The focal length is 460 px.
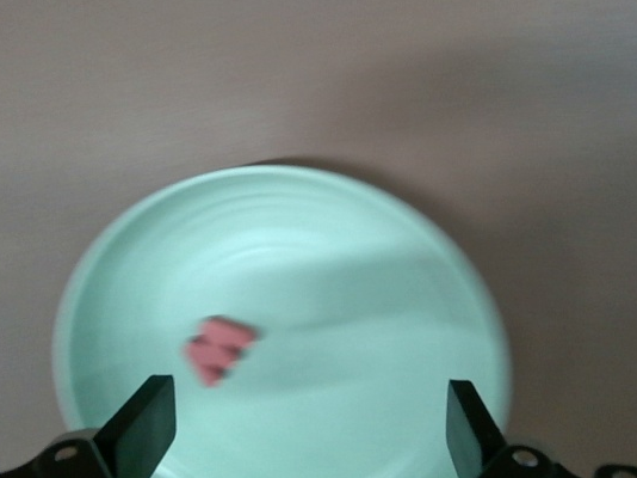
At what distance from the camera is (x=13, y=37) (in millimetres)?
211

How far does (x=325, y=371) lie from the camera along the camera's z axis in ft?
0.752

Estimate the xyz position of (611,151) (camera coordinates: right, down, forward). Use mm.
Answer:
(129, -39, 195)

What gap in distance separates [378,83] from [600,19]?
0.096m

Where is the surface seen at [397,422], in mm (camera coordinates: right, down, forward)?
(40, 91, 231)

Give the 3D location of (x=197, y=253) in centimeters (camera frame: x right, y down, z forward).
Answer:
(-5.6, 0.7, 22.0)

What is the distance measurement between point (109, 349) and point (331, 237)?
120mm

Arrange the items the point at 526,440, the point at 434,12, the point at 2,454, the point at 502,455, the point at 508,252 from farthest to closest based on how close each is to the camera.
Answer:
the point at 2,454, the point at 526,440, the point at 508,252, the point at 434,12, the point at 502,455

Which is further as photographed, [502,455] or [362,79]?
[362,79]

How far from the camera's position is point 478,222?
20.8 cm

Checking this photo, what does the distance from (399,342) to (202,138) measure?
0.132 m

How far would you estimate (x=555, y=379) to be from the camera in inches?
8.76

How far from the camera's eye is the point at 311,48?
7.80 inches

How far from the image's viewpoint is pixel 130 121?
0.702 ft

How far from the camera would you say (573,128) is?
0.195 meters

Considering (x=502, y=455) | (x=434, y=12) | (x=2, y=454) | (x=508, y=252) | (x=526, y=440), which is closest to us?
(x=502, y=455)

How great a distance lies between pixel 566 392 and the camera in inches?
8.80

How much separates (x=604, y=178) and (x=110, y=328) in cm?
23.8

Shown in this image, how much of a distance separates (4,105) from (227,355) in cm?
15.6

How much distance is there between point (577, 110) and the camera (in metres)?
0.193

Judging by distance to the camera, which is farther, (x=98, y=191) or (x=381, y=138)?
(x=98, y=191)

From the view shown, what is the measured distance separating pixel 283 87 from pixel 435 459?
18.9 cm

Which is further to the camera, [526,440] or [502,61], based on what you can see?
[526,440]
